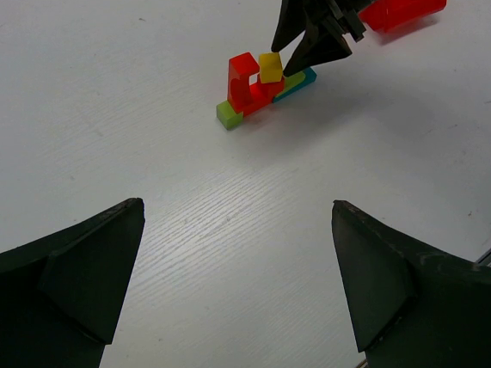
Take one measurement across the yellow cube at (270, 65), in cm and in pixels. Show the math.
Actual size ≈ 3.4 cm
Edges: (270, 52), (271, 82)
Apparent size = √((271 - 270)² + (82 - 52)²) = 30 px
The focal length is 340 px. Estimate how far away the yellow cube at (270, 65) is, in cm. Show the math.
Distance from the camera = focal length × actual size / apparent size = 340 × 3.4 / 30 = 38.5 cm
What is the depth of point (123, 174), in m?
0.404
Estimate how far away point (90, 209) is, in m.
0.384
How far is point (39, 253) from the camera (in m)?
0.086
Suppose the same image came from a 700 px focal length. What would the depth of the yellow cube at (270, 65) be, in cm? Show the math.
Distance from the camera = focal length × actual size / apparent size = 700 × 3.4 / 30 = 79.3 cm
